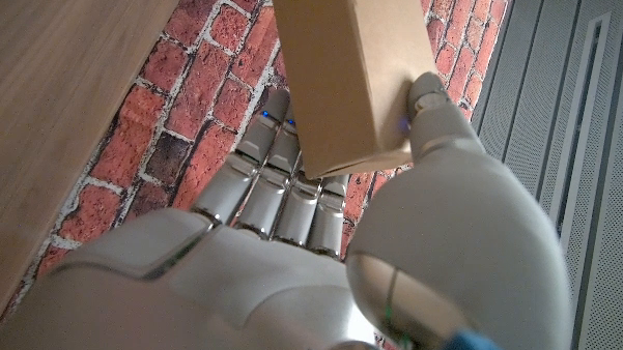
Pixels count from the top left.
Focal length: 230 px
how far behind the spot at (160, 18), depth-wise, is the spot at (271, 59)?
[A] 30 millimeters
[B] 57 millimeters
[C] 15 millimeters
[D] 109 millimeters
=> D
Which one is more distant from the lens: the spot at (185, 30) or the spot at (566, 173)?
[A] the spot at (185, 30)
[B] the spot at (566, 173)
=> B
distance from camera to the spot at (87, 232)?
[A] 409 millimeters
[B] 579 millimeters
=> A
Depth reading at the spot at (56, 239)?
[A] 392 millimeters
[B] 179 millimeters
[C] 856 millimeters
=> A
